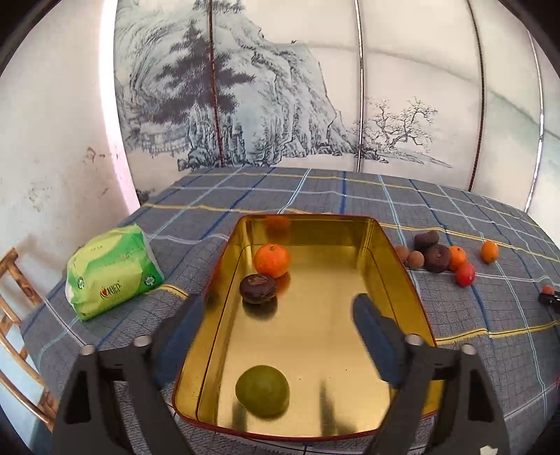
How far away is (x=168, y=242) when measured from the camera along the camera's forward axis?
316 millimetres

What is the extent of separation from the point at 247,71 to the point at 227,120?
0.628 ft

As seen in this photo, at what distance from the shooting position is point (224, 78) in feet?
1.84

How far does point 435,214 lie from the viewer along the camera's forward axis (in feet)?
1.21

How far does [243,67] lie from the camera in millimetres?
537

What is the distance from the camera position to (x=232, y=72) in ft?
1.80

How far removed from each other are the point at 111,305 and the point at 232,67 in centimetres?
73.3

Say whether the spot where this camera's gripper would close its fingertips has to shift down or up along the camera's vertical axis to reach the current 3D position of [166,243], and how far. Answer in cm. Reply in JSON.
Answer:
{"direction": "up", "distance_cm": 2.6}

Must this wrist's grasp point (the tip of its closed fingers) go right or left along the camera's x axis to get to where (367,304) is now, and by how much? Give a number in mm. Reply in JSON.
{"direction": "right", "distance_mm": 41}

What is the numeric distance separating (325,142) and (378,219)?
0.43m

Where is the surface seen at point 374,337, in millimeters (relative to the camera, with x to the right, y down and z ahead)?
(40, 42, 77)

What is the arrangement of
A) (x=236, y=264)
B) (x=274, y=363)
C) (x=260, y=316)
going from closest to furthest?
1. (x=274, y=363)
2. (x=260, y=316)
3. (x=236, y=264)

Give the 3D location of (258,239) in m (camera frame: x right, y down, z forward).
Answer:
(-0.026, 0.002, 0.285)

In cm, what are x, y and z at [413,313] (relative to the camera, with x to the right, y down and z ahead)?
(11.7, 6.6, 15.3)

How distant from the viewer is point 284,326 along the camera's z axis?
0.634 feet

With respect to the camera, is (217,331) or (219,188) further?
(219,188)

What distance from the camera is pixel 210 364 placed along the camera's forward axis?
149 mm

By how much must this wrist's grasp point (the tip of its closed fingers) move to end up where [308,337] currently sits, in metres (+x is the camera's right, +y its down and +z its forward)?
(0.028, 0.056, 0.052)

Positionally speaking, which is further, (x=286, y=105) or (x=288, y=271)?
(x=286, y=105)

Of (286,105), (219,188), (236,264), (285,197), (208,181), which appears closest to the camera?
(236,264)

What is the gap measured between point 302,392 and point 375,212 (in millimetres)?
334

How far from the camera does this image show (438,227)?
1.062ft

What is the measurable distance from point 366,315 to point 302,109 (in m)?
0.70

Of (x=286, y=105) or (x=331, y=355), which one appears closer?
(x=331, y=355)

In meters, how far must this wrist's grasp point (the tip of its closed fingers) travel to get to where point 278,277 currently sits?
0.12

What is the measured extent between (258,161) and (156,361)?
0.75 metres

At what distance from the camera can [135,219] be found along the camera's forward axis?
1.283ft
